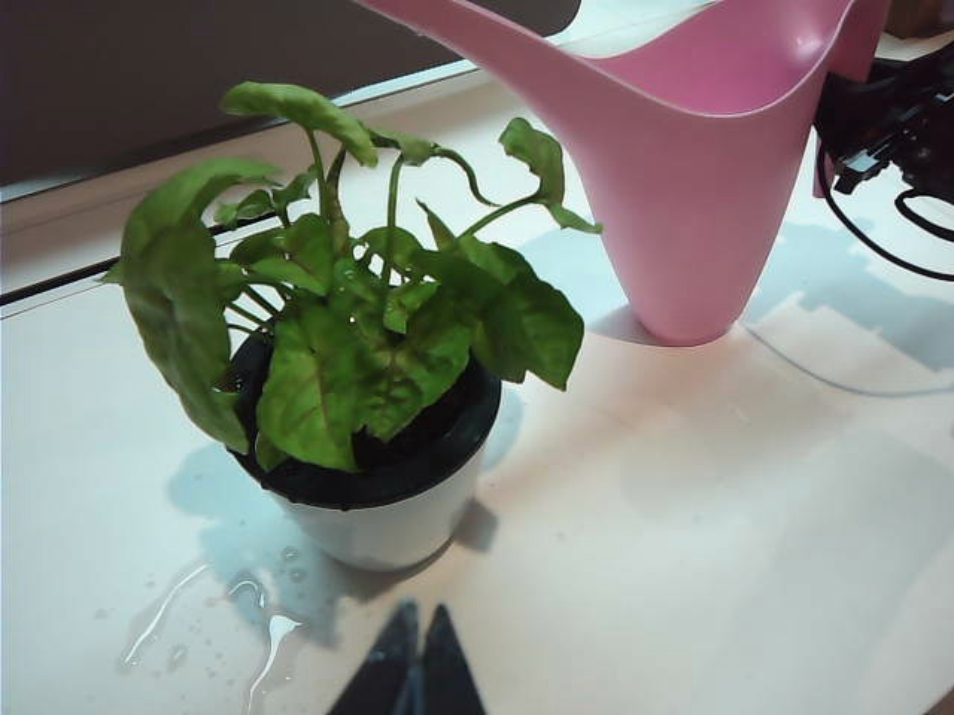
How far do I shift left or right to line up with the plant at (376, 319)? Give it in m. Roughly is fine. 0.03 left
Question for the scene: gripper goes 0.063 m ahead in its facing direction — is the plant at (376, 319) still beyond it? Yes
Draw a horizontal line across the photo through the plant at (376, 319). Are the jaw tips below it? Yes
